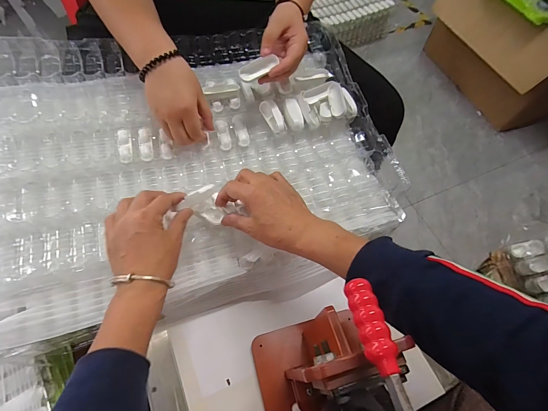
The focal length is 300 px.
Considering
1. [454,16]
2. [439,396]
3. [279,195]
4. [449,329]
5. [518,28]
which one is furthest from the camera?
[454,16]

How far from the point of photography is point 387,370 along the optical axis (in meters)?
0.176

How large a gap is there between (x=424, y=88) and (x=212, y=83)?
4.239 ft

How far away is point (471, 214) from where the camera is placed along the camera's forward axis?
3.710 ft

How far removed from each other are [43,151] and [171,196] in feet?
0.835

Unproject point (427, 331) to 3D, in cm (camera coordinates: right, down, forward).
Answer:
(12.8, 10.5, 24.9)

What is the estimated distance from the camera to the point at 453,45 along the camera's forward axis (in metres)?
1.375

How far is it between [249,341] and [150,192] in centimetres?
24.6

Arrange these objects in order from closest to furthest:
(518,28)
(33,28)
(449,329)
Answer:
(449,329), (518,28), (33,28)

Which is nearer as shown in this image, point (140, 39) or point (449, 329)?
point (449, 329)

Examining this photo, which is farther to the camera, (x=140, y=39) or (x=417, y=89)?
(x=417, y=89)

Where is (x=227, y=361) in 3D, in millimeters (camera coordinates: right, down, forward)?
(-64, 216, 415)

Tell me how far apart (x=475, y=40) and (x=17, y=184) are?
1.618 m

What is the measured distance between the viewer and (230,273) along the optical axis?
407mm

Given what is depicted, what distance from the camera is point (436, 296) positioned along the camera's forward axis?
9.37 inches

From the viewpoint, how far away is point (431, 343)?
0.832 feet

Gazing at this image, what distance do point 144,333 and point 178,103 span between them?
0.307 metres

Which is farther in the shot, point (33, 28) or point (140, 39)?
point (33, 28)

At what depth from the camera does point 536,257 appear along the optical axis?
49.2 cm

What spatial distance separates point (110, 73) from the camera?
1.645ft

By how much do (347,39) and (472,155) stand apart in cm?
84.8

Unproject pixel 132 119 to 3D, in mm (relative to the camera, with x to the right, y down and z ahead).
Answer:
(-233, -142, 493)

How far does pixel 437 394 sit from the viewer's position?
0.427m
